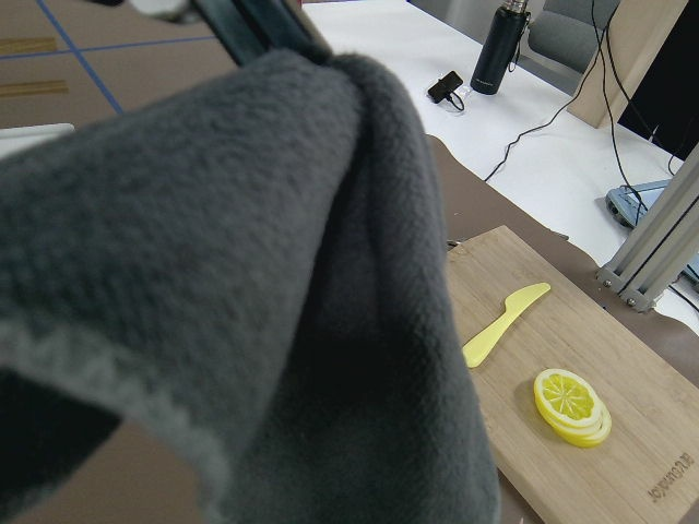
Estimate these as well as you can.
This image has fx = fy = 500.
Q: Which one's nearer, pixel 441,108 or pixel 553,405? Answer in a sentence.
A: Between pixel 441,108 and pixel 553,405, the one more in the foreground is pixel 553,405.
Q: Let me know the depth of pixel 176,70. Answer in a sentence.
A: Along the camera's viewing axis, pixel 176,70 is 81.8 cm out.
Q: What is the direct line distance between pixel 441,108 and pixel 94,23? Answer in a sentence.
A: Taking depth into account, pixel 441,108 and pixel 94,23 are 71.0 cm apart.
